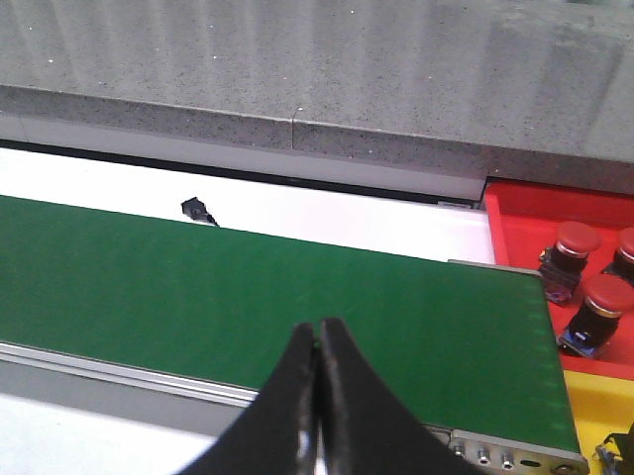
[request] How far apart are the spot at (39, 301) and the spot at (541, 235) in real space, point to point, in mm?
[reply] ~493 mm
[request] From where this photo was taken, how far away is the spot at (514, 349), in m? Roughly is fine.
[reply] ~0.35 m
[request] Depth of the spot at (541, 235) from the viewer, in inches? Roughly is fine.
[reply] ~21 in
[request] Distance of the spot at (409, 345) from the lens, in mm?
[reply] ~346 mm
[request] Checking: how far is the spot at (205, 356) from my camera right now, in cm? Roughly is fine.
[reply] ~33 cm
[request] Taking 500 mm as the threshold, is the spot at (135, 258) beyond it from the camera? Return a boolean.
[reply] False
